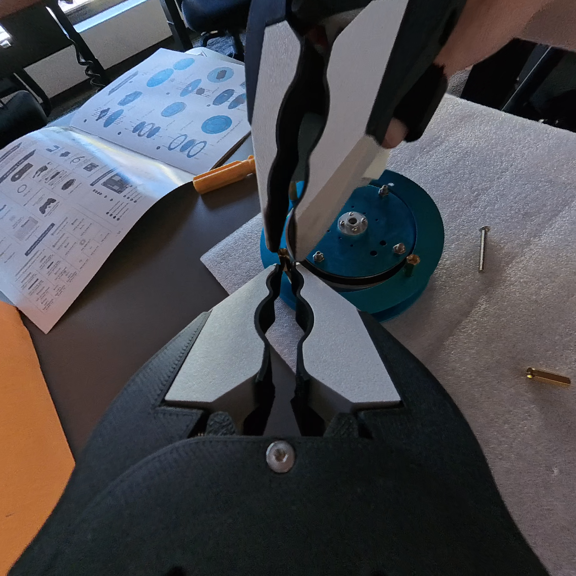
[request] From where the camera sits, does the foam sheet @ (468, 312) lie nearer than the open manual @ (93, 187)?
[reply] yes
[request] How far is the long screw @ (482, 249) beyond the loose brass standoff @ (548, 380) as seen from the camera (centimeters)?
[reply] 4.0
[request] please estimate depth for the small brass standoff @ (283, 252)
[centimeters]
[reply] 13.7
